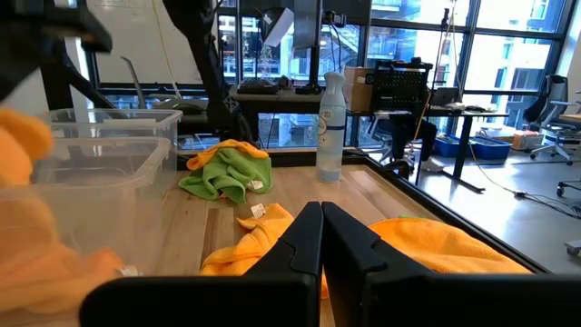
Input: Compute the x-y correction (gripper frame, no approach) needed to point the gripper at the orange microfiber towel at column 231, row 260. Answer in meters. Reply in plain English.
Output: To center the orange microfiber towel at column 231, row 260 on the tool axis, the gripper moves 0.085 meters left and 0.163 meters down.
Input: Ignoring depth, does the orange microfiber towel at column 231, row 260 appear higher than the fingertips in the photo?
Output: No.
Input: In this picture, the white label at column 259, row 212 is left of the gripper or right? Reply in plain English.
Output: With respect to the fingers, the white label at column 259, row 212 is located on the left.
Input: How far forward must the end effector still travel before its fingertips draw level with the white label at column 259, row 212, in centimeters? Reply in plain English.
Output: The white label at column 259, row 212 lies ahead of the gripper tips, along the gripper axis, by 34.6 centimeters.
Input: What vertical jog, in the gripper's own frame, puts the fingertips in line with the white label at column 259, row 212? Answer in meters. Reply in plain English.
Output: The up/down offset of the white label at column 259, row 212 from the tool axis, in the end effector's frame, is 0.195 meters down.
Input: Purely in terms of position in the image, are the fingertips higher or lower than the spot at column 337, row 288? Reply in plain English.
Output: The fingertips are higher in the image.
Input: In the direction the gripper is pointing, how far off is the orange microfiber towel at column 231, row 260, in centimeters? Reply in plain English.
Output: Only counting the approach direction, the orange microfiber towel at column 231, row 260 is forward of the fingertip plane by 17.9 centimeters.
